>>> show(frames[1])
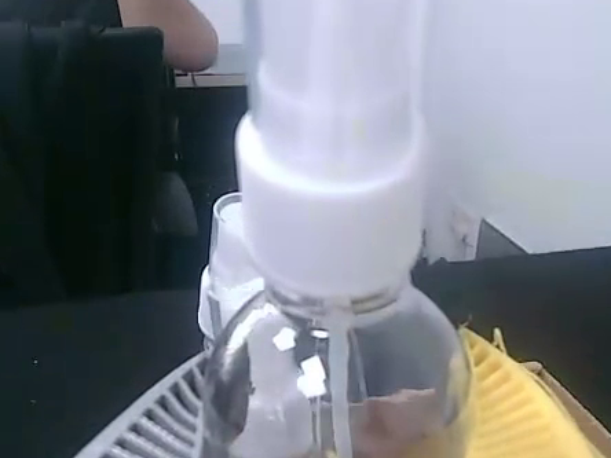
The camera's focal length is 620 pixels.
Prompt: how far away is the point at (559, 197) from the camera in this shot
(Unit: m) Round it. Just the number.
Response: 1.2

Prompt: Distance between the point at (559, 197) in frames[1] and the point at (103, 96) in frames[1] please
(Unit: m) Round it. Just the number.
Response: 0.9

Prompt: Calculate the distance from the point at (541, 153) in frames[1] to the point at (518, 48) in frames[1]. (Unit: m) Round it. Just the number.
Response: 0.2

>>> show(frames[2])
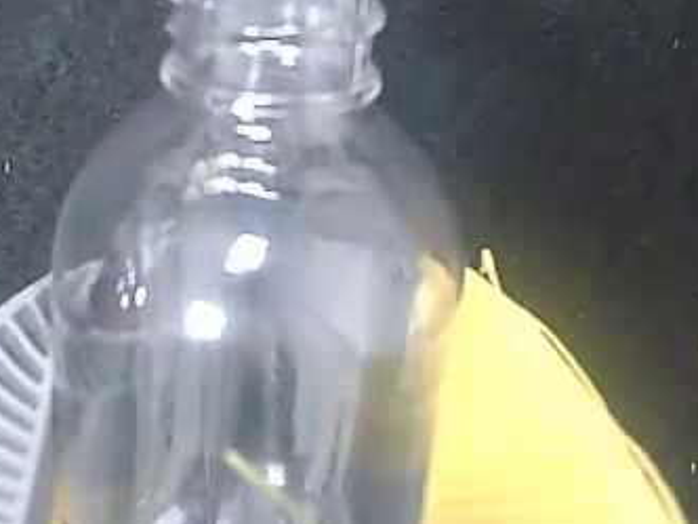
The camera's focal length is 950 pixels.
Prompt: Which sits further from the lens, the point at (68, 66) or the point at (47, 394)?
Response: point at (68, 66)

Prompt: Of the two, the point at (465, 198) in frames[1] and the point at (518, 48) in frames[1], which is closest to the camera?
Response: point at (518, 48) in frames[1]

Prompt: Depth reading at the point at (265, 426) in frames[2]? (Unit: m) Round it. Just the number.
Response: 0.1

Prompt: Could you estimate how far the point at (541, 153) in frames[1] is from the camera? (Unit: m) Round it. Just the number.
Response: 1.2

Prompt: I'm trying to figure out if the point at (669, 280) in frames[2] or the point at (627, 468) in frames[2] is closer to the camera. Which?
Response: point at (627, 468) in frames[2]

